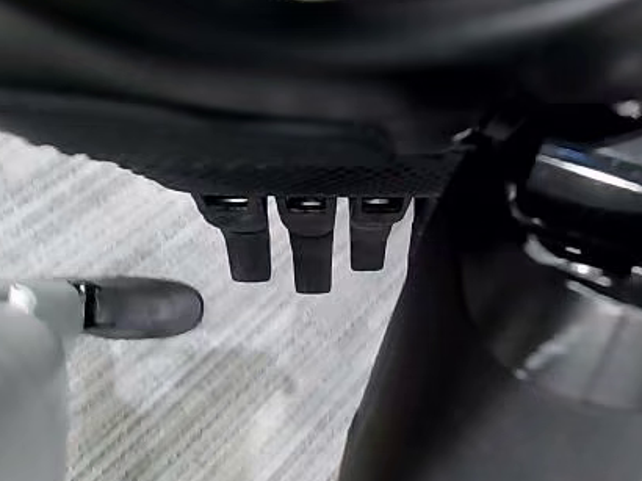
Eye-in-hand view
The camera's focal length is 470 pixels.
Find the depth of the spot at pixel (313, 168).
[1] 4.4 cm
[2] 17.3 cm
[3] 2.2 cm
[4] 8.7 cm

[4] 8.7 cm

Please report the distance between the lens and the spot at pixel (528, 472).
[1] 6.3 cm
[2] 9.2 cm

[1] 6.3 cm

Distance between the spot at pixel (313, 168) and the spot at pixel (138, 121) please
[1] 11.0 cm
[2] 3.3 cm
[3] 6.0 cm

[2] 3.3 cm

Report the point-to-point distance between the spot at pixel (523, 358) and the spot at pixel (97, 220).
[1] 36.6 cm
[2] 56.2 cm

[2] 56.2 cm

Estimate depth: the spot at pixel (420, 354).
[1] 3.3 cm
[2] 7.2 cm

[2] 7.2 cm

